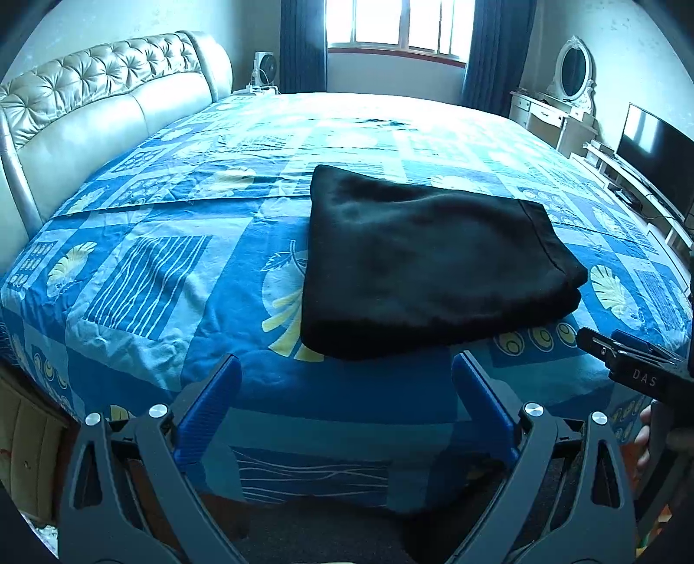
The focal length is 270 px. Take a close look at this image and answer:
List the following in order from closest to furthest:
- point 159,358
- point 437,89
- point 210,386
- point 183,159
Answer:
point 210,386, point 159,358, point 183,159, point 437,89

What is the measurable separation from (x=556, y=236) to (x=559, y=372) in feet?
0.56

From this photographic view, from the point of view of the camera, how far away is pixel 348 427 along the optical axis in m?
0.18

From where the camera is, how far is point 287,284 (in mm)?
257

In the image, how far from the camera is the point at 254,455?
0.529 feet

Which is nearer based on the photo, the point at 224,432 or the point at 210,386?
the point at 210,386

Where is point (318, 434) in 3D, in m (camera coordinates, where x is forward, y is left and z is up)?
(0.174, 0.022, -0.115)

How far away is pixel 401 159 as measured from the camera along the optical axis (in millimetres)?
511

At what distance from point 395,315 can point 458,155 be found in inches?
22.32

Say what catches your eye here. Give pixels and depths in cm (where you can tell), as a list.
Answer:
- bed (182, 277): 26.1 cm
- window (403, 21)
- television (654, 152)
- folded pants (429, 264): 22.0 cm
- headboard (87, 103)

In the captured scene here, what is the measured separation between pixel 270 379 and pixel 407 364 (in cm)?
10.9

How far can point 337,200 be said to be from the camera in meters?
0.28

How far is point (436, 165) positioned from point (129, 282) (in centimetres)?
57.6

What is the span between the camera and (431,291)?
20.1 cm

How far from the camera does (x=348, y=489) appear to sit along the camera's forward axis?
0.15 metres

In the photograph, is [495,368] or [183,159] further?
[183,159]

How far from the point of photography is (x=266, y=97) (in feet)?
4.24

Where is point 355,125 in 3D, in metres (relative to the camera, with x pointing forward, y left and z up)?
(0.701, -0.023, 0.459)
